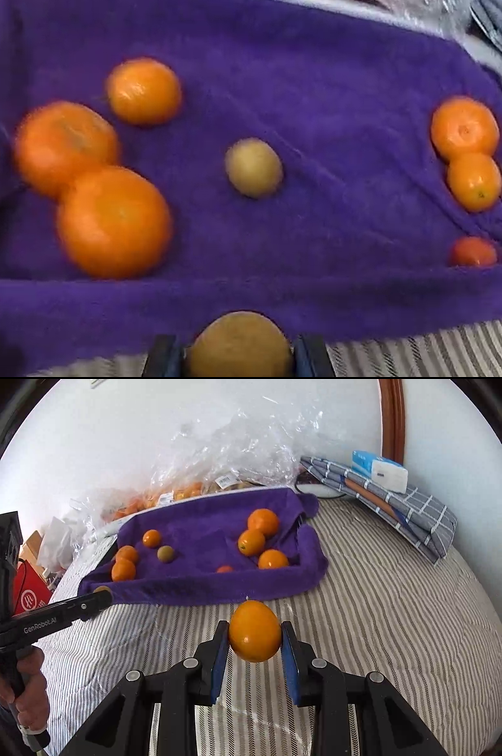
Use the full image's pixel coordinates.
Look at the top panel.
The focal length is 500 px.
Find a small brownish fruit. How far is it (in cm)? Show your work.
Location: (253, 168)
Edge pixels: (240, 141), (268, 196)
Apparent span = √((268 - 240)² + (196 - 141)²) = 62 px
True span ≈ 2.7 cm
Distance = focal length · true span / apparent span = 500 · 2.7 / 62 = 21.8 cm
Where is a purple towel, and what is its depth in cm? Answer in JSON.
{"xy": [326, 64], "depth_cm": 31.3}
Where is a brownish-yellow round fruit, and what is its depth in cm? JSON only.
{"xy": [238, 367], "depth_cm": 11.1}
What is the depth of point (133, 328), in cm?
15.4
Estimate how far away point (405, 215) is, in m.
0.245
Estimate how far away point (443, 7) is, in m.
0.348
